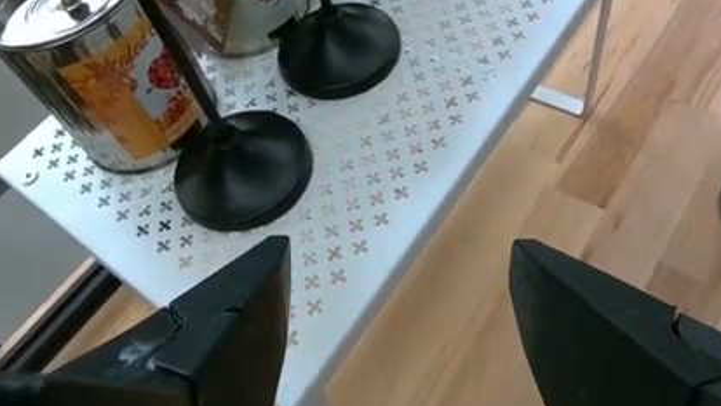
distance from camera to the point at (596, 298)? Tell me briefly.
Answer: It's roughly 8.0 cm from the lens.
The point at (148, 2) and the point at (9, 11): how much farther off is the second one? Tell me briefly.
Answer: The gap is 5.3 cm.
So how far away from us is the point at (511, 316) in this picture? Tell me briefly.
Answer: That's 37.9 cm.
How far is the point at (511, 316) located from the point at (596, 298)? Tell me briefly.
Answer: About 31.3 cm apart.
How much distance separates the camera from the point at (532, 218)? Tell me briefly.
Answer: About 41.3 cm from the camera.
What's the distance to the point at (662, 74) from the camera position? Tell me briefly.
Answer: Looks like 46.0 cm.
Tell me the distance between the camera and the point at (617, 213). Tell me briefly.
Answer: The depth is 40.4 cm.
